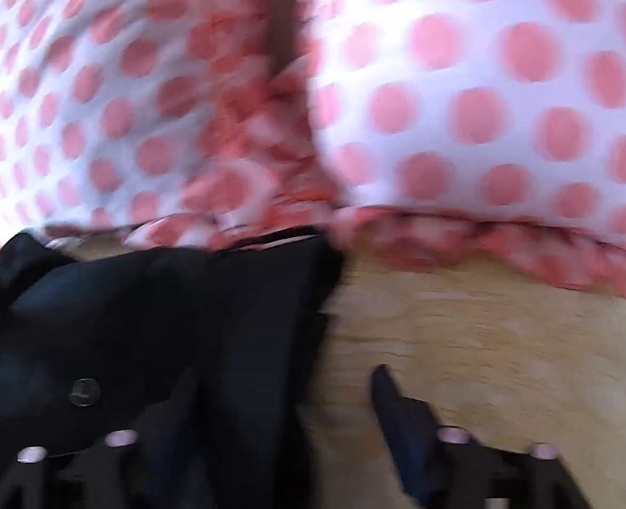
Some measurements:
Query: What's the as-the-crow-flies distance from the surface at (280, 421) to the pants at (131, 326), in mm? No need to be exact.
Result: roughly 96 mm
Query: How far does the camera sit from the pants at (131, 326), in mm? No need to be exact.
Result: roughly 143 mm
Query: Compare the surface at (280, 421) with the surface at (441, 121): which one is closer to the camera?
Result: the surface at (280, 421)
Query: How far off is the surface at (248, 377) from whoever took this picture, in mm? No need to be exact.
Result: roughly 108 mm
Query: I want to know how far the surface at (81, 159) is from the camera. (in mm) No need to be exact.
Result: roughly 190 mm
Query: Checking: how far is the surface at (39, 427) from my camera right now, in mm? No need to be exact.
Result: roughly 107 mm
